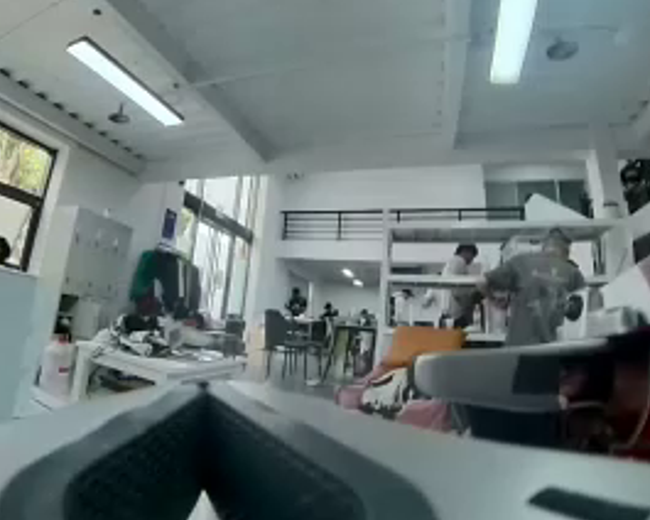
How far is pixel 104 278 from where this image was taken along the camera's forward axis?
11.463ft

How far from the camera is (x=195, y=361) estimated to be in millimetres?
1718

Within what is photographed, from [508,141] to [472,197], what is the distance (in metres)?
4.371

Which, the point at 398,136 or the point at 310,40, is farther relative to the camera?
the point at 398,136

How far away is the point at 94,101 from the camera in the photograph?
2976 mm

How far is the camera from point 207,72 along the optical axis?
265.1 cm

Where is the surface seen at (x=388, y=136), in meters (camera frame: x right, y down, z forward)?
(0.701, -1.259, 3.845)

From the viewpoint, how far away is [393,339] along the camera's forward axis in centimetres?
288.2

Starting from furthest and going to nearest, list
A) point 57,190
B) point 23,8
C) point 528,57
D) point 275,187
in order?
point 275,187 > point 57,190 > point 528,57 > point 23,8

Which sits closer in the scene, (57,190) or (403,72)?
(403,72)

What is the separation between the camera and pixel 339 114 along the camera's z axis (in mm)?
3416

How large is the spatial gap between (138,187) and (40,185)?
4.702 ft

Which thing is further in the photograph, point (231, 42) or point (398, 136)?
point (398, 136)

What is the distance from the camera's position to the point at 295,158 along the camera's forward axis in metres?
4.067

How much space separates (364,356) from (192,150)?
4081 mm

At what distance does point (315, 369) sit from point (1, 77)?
5066mm

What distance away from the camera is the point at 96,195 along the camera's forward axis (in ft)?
12.474

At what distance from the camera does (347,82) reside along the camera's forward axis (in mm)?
2904

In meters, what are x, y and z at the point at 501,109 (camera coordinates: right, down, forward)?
(1.699, -1.320, 3.339)

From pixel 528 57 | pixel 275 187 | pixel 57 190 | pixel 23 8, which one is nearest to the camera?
pixel 23 8

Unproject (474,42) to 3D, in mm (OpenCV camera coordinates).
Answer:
(1159, -1484, 2465)

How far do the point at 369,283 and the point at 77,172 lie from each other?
18.374ft

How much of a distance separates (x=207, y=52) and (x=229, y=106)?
2.333 ft
